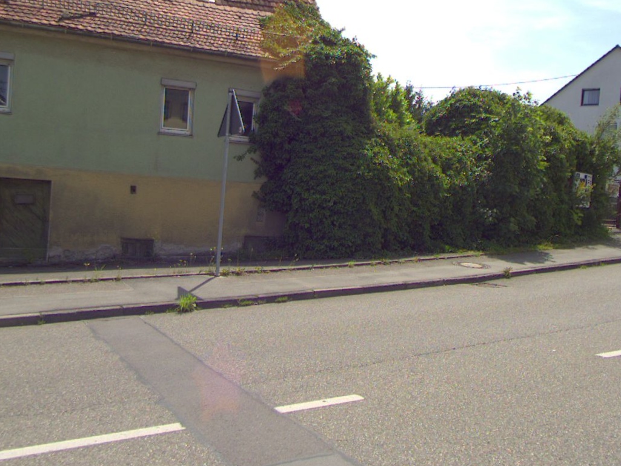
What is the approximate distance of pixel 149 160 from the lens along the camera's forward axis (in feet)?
43.6

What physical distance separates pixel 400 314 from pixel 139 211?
7.40 meters

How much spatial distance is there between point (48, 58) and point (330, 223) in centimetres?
705

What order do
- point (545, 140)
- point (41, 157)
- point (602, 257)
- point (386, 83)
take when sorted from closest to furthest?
1. point (41, 157)
2. point (602, 257)
3. point (545, 140)
4. point (386, 83)

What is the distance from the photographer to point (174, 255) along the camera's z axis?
13607mm

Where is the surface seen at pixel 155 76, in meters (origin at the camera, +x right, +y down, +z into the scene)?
(-3.54, -3.43, 13.21)

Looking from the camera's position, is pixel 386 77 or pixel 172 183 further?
pixel 386 77

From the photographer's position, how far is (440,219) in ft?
50.2

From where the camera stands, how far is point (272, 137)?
13698mm

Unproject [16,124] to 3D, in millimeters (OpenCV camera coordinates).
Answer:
(-6226, -2202, 12161)

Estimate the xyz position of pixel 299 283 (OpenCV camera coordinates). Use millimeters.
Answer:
(-189, 779, 9745)

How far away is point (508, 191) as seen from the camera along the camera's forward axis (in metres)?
16.4

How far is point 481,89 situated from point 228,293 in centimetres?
1283

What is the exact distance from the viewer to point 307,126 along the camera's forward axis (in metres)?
13.6

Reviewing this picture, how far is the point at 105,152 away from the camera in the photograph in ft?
42.2

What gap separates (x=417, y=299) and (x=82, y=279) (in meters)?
5.07

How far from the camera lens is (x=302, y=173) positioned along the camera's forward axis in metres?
13.4

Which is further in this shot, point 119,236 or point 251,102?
point 251,102

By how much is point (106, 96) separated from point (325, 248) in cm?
585

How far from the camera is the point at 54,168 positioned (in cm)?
1246

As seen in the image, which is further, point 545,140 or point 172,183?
point 545,140

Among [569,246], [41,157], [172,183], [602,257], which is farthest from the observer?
[569,246]

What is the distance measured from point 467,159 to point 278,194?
18.3ft
